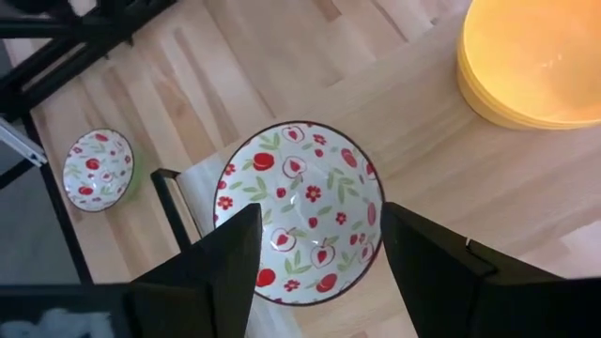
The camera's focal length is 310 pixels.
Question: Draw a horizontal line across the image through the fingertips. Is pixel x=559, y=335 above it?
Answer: no

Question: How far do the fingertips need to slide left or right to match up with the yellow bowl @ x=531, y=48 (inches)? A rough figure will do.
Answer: 7 in to the right

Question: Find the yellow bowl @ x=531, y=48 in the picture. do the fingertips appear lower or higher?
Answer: lower

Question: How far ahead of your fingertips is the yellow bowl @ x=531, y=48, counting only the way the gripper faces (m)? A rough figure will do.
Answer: 0.15 m

